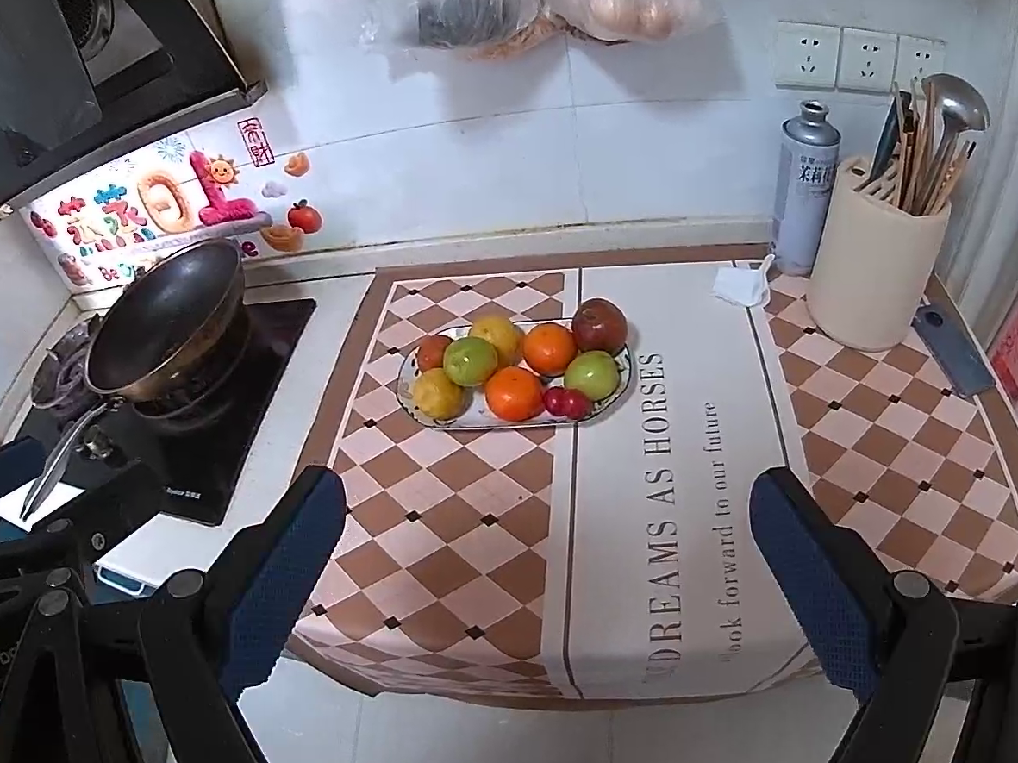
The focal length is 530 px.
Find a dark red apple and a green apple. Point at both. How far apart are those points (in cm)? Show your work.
Dark red apple: pixel (599, 327), depth: about 59.7 cm
Green apple: pixel (594, 374), depth: about 57.5 cm
Offset in the image plane: about 5.2 cm
Depth offset = 59.7 - 57.5 = 2.2 cm
Distance = sqrt(offset in the image plane^2 + depth offset^2) = sqrt(5.2^2 + 2.2^2) = 5.6 cm
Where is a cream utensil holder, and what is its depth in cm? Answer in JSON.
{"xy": [877, 253], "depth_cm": 51.2}
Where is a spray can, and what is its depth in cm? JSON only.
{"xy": [809, 148], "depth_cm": 58.4}
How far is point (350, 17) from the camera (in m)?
0.57
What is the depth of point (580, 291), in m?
0.75
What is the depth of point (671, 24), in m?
0.48
